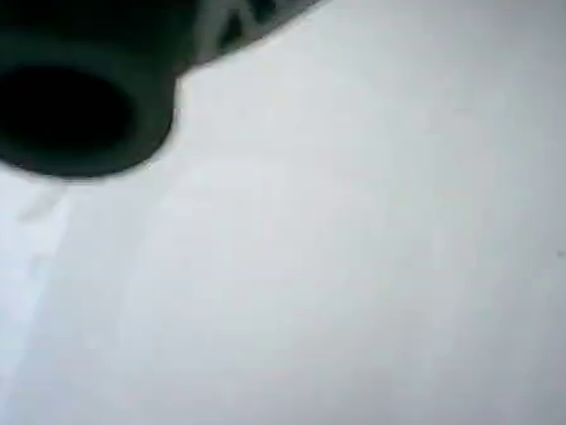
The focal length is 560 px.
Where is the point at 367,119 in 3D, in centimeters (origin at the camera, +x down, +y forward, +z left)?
(-3.9, 23.6, -3.6)

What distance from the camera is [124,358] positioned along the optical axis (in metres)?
0.245

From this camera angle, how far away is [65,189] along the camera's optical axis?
236mm

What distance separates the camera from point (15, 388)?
246mm

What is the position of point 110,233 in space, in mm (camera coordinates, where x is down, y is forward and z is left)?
(9, 239, 72)

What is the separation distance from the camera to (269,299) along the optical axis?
244 mm

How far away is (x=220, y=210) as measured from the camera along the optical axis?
23.9cm

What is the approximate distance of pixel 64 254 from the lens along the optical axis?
9.45 inches

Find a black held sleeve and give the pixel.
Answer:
(56, 110)

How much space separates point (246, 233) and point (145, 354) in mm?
69

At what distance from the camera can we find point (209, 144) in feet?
0.774

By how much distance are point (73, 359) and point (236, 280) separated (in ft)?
0.255

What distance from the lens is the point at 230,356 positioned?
0.246 m

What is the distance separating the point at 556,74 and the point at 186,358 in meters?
0.199

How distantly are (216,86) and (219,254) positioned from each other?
7.0 cm
